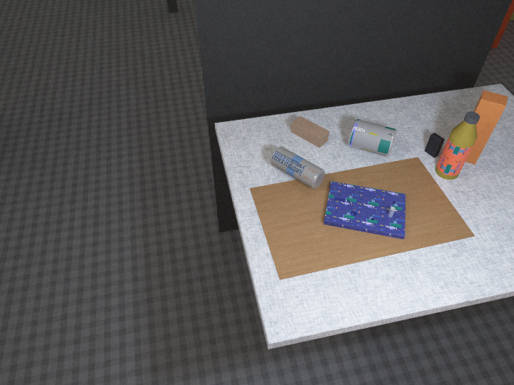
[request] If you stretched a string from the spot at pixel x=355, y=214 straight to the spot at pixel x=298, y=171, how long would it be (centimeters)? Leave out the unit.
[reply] 16.8
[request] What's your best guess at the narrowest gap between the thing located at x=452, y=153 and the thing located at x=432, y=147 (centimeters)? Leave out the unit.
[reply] 2.4
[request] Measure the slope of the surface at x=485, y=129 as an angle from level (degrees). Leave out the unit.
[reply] 90
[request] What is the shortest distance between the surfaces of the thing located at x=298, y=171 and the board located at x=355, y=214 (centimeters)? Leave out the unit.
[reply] 1.9
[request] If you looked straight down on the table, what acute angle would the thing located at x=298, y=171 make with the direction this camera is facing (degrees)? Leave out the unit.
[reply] 50
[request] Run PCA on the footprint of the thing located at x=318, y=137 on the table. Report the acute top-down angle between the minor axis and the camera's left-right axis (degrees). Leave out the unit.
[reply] 49
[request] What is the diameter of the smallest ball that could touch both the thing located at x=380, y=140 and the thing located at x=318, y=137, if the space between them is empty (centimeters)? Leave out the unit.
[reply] 5.6
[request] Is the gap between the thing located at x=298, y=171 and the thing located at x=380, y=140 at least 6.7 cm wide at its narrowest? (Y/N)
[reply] Y
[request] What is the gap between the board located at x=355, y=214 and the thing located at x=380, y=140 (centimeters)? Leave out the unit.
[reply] 11.5
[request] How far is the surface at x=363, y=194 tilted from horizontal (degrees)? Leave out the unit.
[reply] 0
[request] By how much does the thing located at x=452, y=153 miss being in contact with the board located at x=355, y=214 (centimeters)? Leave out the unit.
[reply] 12.7
